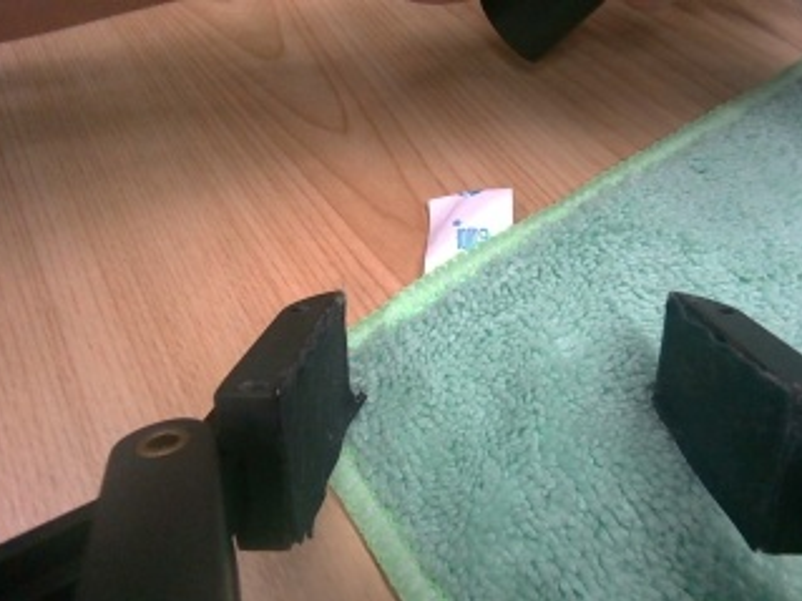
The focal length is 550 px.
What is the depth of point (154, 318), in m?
0.118
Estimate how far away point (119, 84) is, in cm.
15.8
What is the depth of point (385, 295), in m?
0.121
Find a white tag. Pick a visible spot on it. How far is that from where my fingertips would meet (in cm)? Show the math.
Where the fingertips would meet: at (499, 333), depth ≈ 11.2 cm
White tag: at (471, 215), depth ≈ 13.2 cm
Ahead = object depth - fingertip depth = 13.2 - 11.2 = 2.0 cm
Right of the fingertips ≈ -0.5 cm
Down from the fingertips ≈ -2.7 cm
Straight-line distance = √(ahead² + right² + down²) = √(2.0² + (-0.5)² + (-2.7)²) = 3.4 cm
